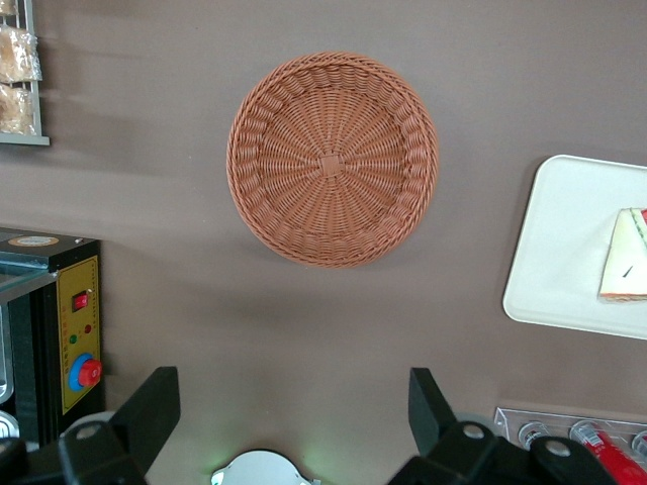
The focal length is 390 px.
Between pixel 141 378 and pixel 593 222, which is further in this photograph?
pixel 141 378

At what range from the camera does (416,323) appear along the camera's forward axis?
2.141 ft

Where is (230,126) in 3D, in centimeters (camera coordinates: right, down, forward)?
(-14.3, -18.2, 58.9)

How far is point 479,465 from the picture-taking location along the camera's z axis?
91 mm

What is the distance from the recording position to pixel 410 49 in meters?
0.556

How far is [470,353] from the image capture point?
0.661 meters

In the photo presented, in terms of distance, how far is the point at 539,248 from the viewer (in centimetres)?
61.3

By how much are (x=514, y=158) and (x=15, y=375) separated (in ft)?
2.566

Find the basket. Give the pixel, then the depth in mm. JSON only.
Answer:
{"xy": [334, 159], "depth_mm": 584}

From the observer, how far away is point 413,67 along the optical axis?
1.842 feet

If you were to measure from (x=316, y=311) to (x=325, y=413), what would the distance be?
196mm

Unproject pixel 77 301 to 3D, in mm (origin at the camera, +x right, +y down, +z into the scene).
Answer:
(-377, 82, 590)

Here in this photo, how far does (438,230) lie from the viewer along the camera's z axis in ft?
2.017

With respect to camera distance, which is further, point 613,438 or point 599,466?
point 613,438

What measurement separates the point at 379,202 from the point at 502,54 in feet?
0.890

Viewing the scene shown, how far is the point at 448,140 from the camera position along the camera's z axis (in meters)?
0.583

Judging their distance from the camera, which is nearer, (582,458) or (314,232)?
(582,458)

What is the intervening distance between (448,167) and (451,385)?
1.218 ft

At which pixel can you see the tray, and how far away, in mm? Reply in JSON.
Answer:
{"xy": [566, 253], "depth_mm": 613}
